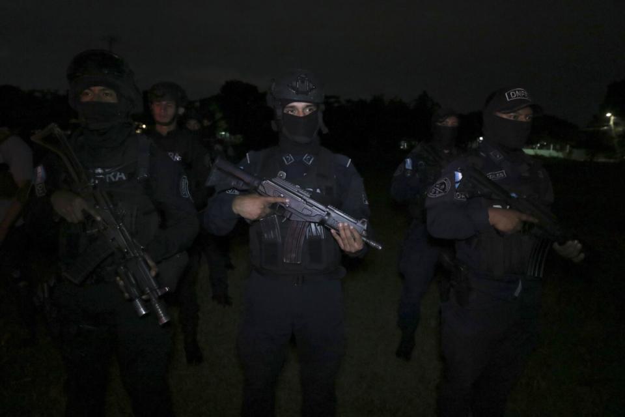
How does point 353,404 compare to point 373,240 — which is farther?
point 353,404

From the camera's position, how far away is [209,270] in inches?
201

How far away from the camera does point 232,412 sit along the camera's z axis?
340cm

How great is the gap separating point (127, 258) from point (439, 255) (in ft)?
7.57

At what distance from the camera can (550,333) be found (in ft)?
16.3

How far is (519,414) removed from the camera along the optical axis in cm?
351

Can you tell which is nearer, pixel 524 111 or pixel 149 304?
pixel 149 304

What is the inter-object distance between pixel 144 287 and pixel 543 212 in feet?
8.32

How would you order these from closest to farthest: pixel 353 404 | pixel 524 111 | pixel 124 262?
pixel 124 262
pixel 524 111
pixel 353 404

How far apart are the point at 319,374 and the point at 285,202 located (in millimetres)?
1145

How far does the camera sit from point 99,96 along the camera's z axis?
2.44 meters

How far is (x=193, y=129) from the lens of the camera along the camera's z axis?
16.7 ft

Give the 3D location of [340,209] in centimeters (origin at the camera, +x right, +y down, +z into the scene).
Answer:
(20, 1, 274)

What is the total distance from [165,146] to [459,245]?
297cm

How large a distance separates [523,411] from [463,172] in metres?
2.43

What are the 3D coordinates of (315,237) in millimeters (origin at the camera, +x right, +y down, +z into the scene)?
(19, 192, 2584)

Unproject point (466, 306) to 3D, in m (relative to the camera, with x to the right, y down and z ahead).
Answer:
(1.05, 0.67, 2.67)

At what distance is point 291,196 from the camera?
2484mm

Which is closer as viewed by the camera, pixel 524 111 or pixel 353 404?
pixel 524 111

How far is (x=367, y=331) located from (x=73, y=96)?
3.92 metres

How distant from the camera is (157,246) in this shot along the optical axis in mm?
2441

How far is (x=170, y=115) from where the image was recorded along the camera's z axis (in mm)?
4105

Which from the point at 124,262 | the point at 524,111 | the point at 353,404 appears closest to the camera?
the point at 124,262
